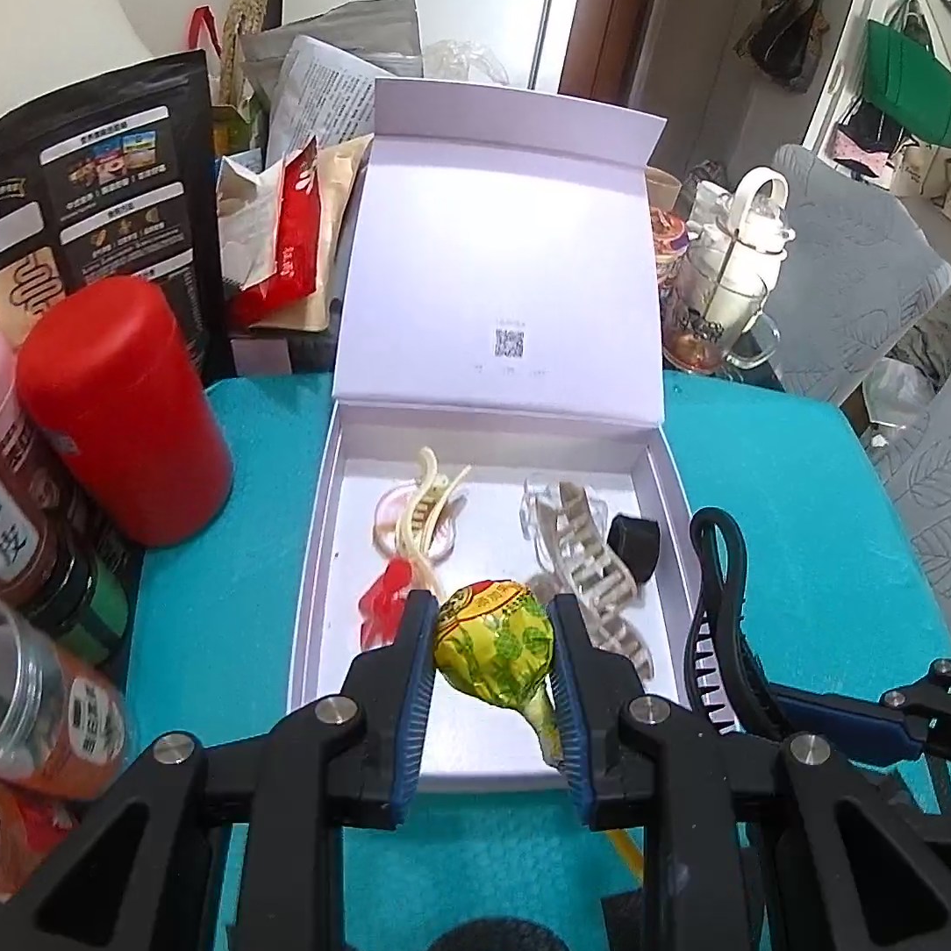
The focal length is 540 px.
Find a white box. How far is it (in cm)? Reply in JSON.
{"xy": [505, 211], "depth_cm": 36.2}
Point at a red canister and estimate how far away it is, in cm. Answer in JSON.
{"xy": [105, 375], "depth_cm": 21.2}
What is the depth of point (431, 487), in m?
0.324
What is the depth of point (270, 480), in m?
0.352
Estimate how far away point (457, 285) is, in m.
0.348
